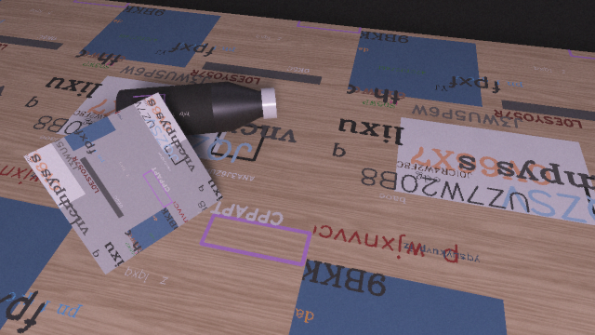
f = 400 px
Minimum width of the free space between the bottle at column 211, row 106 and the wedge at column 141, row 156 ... 0.2 in
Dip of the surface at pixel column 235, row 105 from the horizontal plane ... 52 degrees
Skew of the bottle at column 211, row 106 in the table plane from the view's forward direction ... 85 degrees
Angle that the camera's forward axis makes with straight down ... 41 degrees
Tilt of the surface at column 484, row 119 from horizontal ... 0 degrees
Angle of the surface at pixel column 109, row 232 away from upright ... 48 degrees
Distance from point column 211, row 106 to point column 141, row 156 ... 3.1 in
